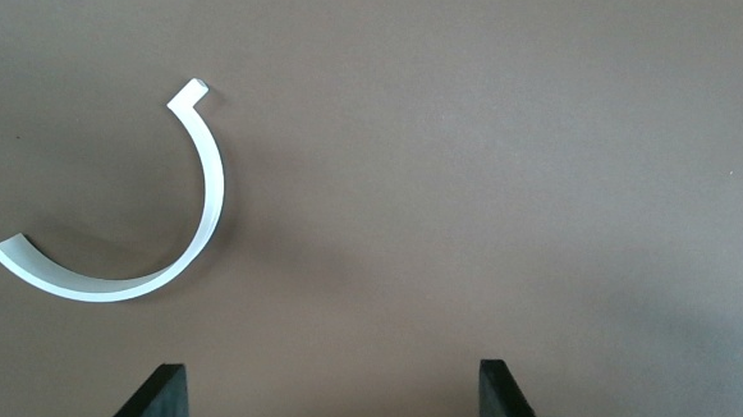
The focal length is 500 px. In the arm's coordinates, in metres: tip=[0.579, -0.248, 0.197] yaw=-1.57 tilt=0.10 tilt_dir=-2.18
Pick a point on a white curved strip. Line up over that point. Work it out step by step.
White curved strip: at (14, 251)
Where the gripper would land: (330, 231)
Error right in the picture ≈ -0.213 m
Error up in the picture ≈ -0.001 m
Picture right, in the arm's axes = (cos(yaw), sin(yaw)) = (cos(-1.57), sin(-1.57)) = (0.001, -1.000)
Picture up, in the arm's axes = (-sin(yaw), cos(yaw)) = (1.000, 0.001)
Move = error right × picture right + error up × picture up = -0.213 × (0.001, -1.000) + (-0.001) × (1.000, 0.001) = (-0.001, 0.213) m
Goal = tip + move = (0.579, -0.248) + (-0.001, 0.213) = (0.578, -0.035) m
Length of the move = √((-0.001)² + 0.213²) = 0.213 m
Lined up already (within 0.02 m)? 0.213 ≥ 0.02, so no
